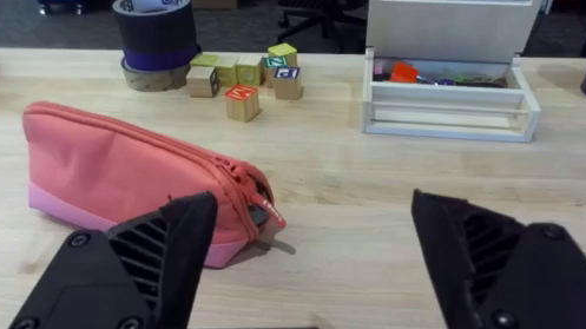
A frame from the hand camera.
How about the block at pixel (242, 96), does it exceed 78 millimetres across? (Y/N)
N

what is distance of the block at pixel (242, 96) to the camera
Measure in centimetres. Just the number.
49.3

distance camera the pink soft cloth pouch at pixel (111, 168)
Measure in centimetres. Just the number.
33.6

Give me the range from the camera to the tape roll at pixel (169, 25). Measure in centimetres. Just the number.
52.1

